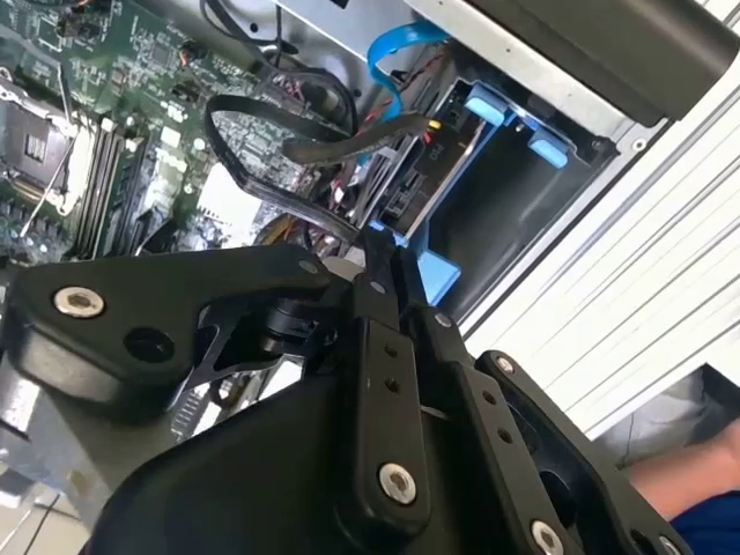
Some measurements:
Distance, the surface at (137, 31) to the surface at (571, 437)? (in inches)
14.1 inches

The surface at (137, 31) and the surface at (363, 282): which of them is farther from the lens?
The surface at (137, 31)

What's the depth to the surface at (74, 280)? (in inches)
2.9 inches

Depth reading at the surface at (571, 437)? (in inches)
3.9 inches

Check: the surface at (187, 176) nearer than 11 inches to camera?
No

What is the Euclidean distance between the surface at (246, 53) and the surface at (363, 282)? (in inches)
10.4 inches

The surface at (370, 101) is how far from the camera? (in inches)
12.8 inches

